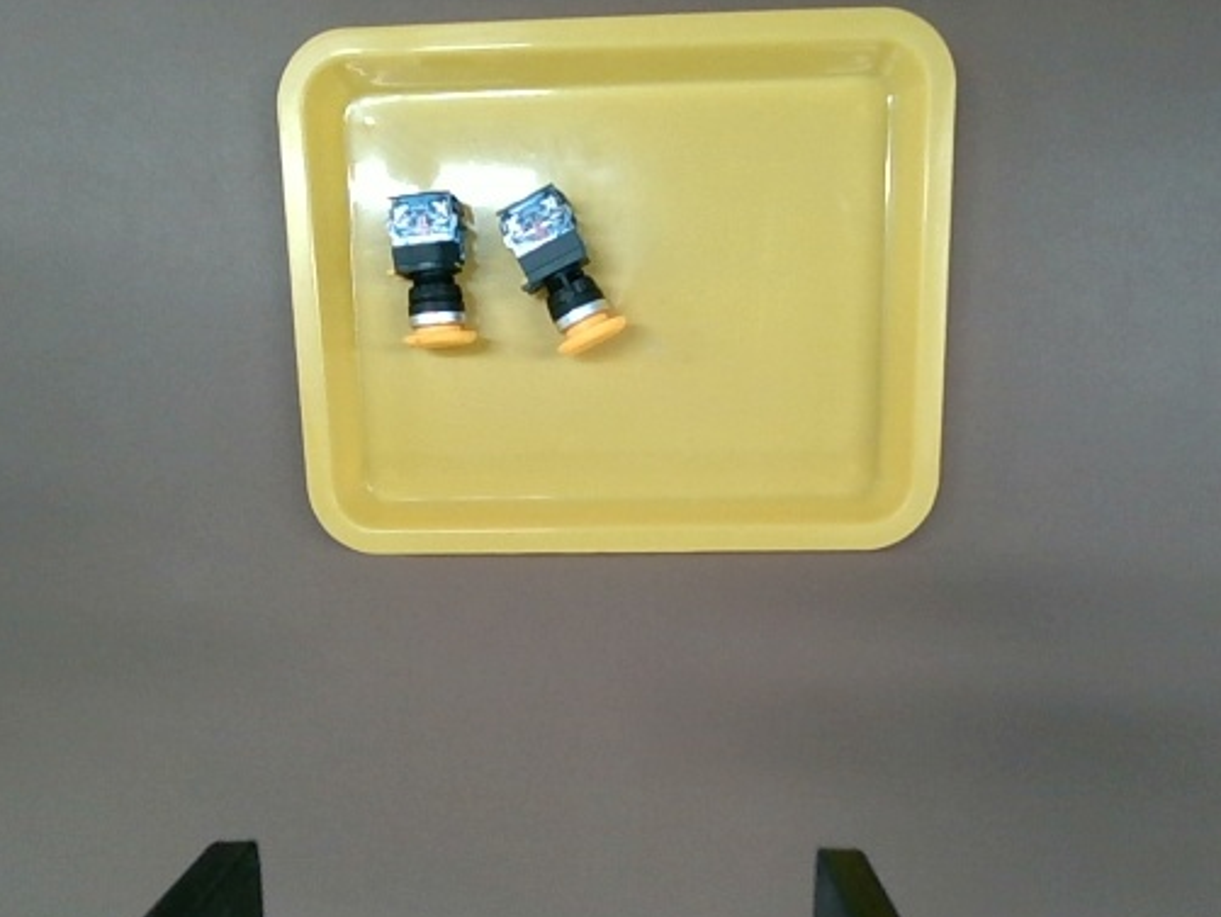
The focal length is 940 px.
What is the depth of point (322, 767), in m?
0.567
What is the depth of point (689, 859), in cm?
56.5
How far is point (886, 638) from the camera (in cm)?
53.2
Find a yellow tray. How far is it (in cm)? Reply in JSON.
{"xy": [799, 302], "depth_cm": 50.1}
